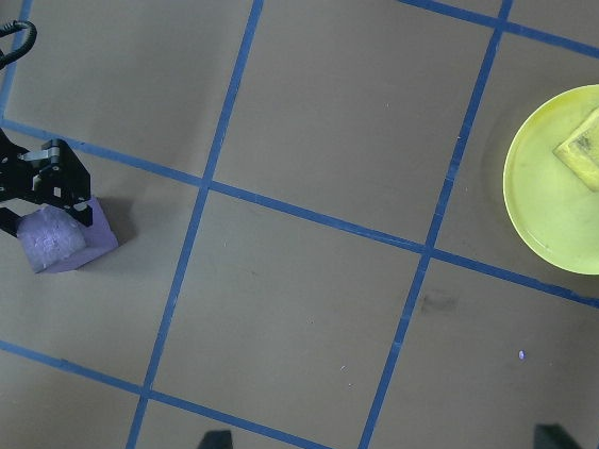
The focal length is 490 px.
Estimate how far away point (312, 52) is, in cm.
51.1
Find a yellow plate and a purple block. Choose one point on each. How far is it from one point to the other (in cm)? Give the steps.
Yellow plate: pixel (589, 233), depth ≈ 50.3 cm
Purple block: pixel (57, 244), depth ≈ 47.4 cm
Gap across the image ≈ 52.8 cm
Depth gap = 50.3 − 47.4 = 2.9 cm
Straight-line distance = √(gap across the image² + depth gap²) = √(52.8² + 2.9²) = 52.9 cm
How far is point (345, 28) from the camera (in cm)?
50.8
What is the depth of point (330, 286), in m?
0.527
